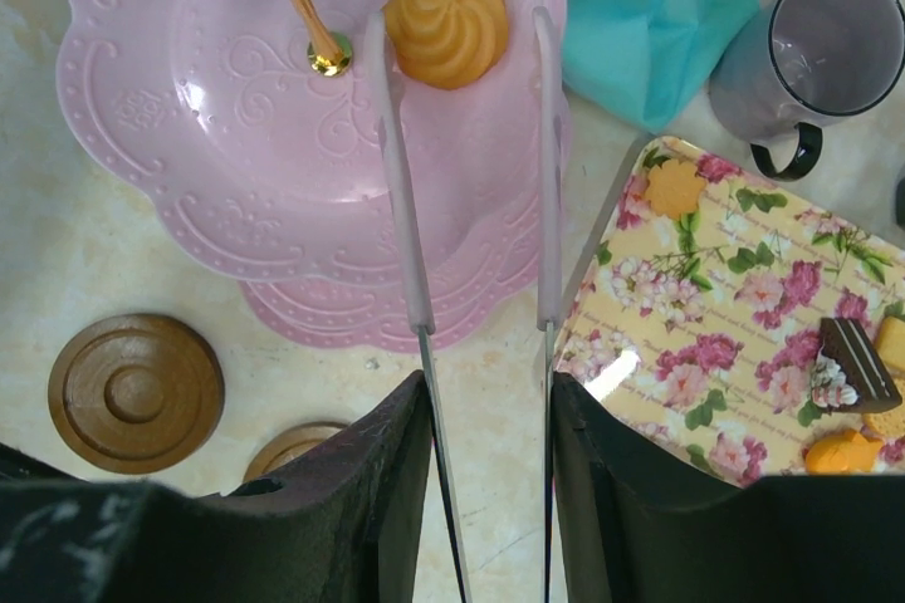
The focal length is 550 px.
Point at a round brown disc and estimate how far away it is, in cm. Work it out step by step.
Position in the image: (136, 380)
Edge pixels: (49, 393), (223, 393)
Apparent size = 223 − 49 = 174 px
Actual size ≈ 11.1 cm
Distance = focal length × actual size ÷ apparent size = 550 × 11.1 ÷ 174 = 35.1 cm
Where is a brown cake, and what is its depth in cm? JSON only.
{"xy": [854, 388], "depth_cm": 37.5}
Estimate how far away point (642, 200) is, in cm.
39.7
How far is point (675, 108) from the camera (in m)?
0.38
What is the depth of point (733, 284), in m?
0.41
